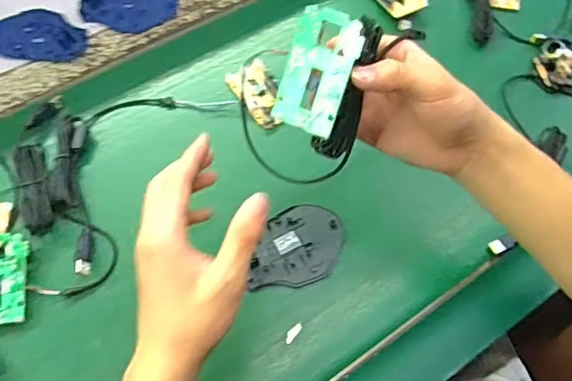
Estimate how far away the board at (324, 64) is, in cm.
35.2
